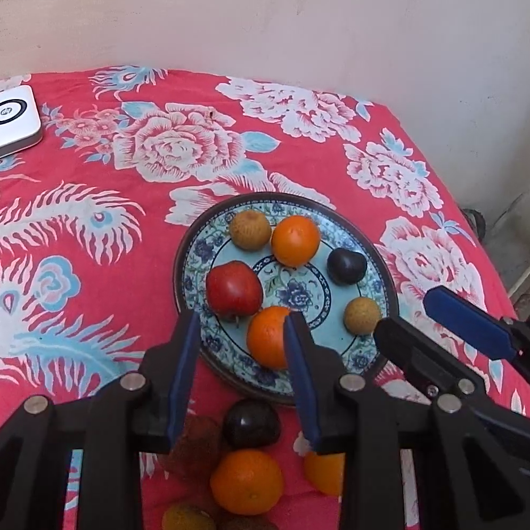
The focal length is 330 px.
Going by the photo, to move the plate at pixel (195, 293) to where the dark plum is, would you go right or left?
right
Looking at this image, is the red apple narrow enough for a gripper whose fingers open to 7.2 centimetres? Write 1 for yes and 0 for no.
1
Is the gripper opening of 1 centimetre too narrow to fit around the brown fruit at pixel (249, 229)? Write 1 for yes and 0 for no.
1
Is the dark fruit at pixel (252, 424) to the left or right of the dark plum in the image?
left
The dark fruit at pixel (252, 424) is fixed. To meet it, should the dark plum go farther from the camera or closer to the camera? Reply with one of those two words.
closer
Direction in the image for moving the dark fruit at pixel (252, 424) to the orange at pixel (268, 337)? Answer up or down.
up
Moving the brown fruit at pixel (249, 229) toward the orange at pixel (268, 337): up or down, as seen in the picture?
down
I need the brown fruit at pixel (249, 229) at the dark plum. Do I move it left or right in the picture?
right
